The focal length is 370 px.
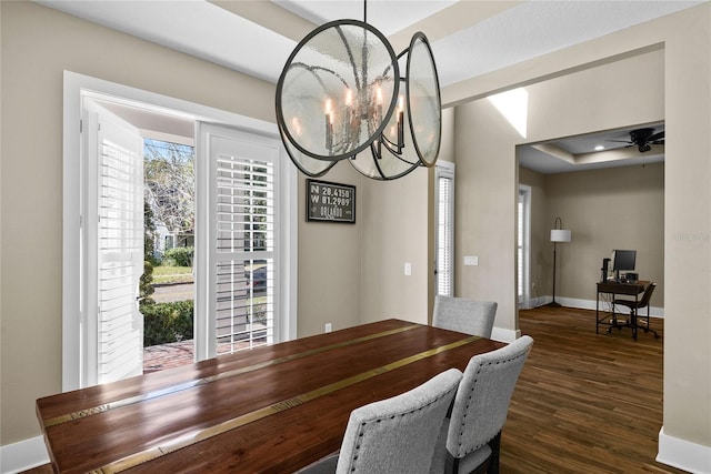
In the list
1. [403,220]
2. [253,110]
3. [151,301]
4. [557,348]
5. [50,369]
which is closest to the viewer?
[50,369]

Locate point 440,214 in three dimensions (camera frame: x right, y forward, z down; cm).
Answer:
(116, 509, -30)

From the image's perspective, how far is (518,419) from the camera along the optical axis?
108 inches

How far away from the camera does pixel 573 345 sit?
4.70 m

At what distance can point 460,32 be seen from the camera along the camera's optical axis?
2.38 m

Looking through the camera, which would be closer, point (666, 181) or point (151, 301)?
point (666, 181)

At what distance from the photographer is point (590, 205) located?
283 inches

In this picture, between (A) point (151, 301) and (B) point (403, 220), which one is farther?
(A) point (151, 301)

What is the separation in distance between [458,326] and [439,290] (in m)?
2.49

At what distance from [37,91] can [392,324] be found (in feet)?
8.35

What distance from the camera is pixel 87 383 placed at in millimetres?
2275

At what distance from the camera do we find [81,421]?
119 centimetres

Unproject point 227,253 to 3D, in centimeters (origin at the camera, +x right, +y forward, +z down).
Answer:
(-102, 296, 13)

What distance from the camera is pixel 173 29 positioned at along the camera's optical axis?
2.36 metres

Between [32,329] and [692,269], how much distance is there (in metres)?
3.73

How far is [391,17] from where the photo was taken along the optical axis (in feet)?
8.13

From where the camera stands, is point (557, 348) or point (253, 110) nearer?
point (253, 110)

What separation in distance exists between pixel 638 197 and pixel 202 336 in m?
7.44

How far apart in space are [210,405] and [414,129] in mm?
1265

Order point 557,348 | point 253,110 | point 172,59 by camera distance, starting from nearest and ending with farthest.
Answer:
1. point 172,59
2. point 253,110
3. point 557,348

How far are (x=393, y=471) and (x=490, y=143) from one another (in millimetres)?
4771

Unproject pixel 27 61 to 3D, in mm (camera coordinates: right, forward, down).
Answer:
(-1801, 2049, -963)

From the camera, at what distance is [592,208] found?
7.17 m
